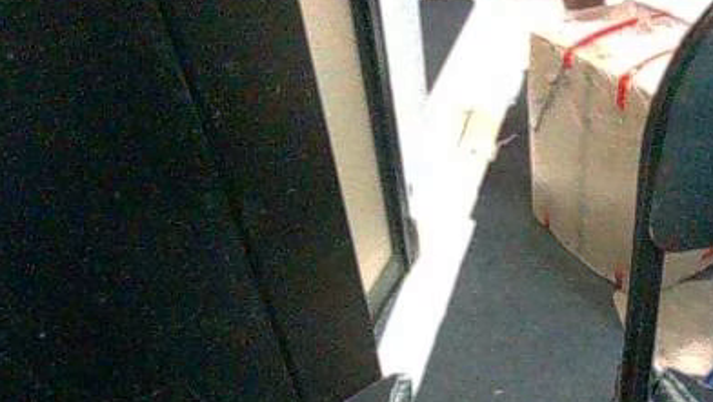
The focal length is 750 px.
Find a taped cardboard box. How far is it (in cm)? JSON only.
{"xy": [597, 70], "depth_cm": 99.5}
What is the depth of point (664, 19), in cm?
106.7
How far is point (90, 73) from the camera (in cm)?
19.0
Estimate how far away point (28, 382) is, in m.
0.172
